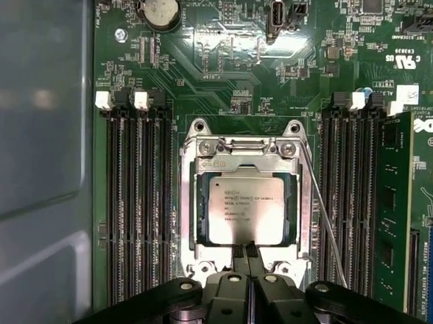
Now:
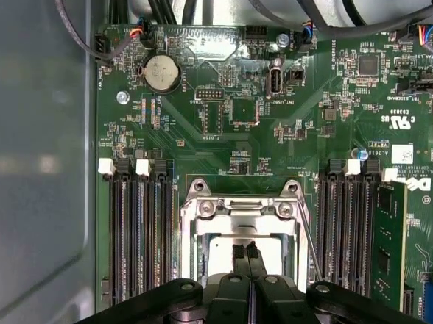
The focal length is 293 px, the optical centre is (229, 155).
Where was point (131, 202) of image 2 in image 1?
[129, 142]
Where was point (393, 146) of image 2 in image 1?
[398, 86]
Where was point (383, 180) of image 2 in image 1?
[388, 115]
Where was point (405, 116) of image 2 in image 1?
[410, 55]
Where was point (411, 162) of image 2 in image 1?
[416, 102]
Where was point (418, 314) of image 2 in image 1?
[424, 259]
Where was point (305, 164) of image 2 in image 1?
[307, 105]
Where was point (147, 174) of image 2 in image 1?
[146, 108]
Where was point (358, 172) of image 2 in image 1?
[362, 106]
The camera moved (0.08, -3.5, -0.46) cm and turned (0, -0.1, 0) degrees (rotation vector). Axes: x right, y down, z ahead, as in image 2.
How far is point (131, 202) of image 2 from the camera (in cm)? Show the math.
In image 1: (129, 142)
Lens distortion: small
Corrected for the turn = (129, 142) rotated by (0, 0.1, 0) degrees = (130, 142)
Parallax in y = 142 - 202 = -60 px
Pixels from centre = 142 - 155 = -13 px
Depth = (focal length * move down - pixels from centre * move ahead) / parallax = (293 * (-3.5) - (-13) * (-0.46)) / (-60) = (-1025.5 - 5.98) / (-60) = -1031.48 / (-60) = 17.2 cm
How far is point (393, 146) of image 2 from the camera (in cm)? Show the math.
In image 1: (398, 86)
Lens distortion: small
Corrected for the turn = (398, 86) rotated by (0, 0.1, 0) degrees = (399, 86)
Parallax in y = 86 - 146 = -60 px
Pixels from centre = 86 - 155 = -69 px
Depth = (focal length * move down - pixels from centre * move ahead) / parallax = (293 * (-3.5) - (-69) * (-0.46)) / (-60) = (-1025.5 - 31.74) / (-60) = -1057.24 / (-60) = 17.6 cm
